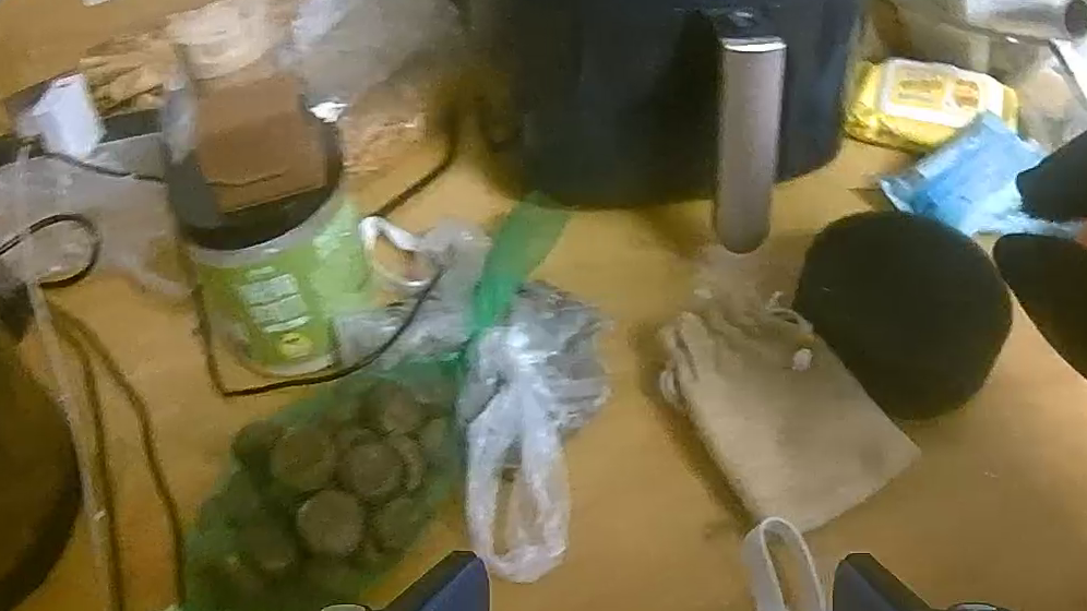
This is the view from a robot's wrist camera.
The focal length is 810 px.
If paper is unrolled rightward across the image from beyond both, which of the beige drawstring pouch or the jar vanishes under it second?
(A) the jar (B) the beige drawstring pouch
(B)
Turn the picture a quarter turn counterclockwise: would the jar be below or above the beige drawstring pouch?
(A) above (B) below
(B)
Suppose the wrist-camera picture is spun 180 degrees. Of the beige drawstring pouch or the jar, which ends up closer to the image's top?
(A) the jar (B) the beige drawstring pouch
(B)
